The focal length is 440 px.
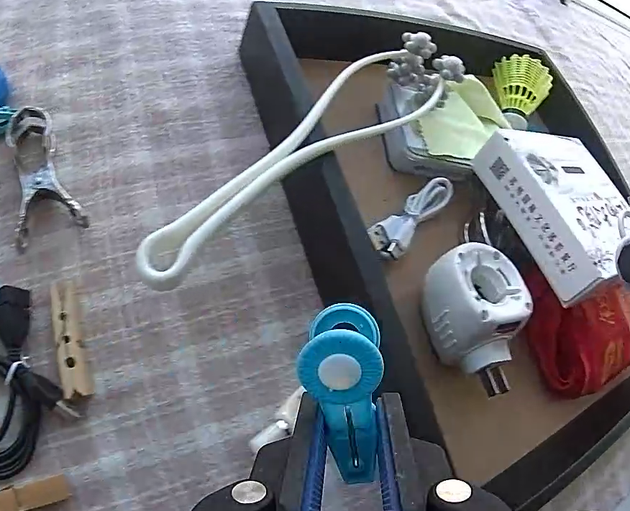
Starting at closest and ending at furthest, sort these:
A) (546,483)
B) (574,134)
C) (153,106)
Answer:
(546,483) → (153,106) → (574,134)

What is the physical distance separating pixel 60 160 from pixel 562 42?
67.2cm

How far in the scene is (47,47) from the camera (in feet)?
0.81

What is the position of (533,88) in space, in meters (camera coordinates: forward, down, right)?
(0.345, -0.156, 0.194)

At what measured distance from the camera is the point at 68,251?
20.4cm

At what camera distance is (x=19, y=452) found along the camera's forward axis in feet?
0.50

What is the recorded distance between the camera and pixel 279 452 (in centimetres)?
8.6

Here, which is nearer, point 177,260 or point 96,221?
point 177,260

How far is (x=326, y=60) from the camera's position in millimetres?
320

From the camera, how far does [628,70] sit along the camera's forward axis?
65.7cm

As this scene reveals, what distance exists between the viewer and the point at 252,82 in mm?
283

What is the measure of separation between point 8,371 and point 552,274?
29.4cm

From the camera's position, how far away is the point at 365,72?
33.0 cm

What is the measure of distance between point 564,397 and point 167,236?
0.28 m

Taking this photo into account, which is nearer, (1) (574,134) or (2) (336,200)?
(2) (336,200)

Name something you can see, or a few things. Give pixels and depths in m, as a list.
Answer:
- blue clothes peg (344, 385): 0.096 m
- white box (562, 205): 0.232 m
- black tray (288, 90): 0.234 m

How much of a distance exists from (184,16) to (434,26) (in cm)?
19.9

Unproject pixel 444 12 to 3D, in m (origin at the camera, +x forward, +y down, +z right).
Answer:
(0.431, -0.279, 0.139)
